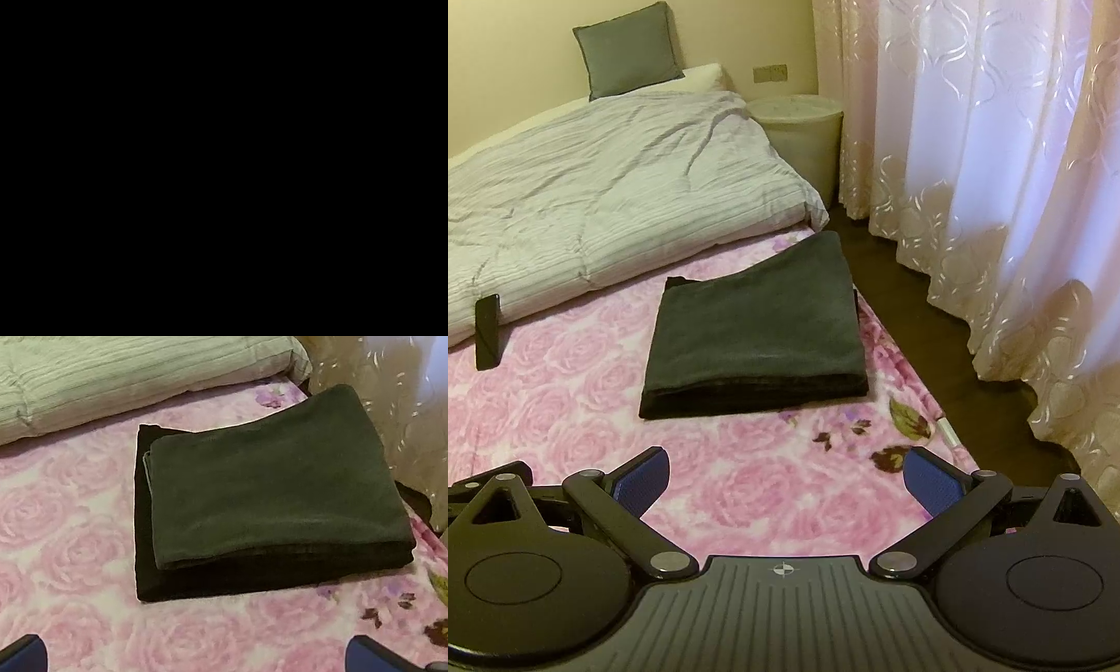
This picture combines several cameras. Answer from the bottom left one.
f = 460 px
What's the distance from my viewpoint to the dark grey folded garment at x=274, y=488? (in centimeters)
56.8 cm
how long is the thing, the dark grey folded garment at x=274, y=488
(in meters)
0.353 m
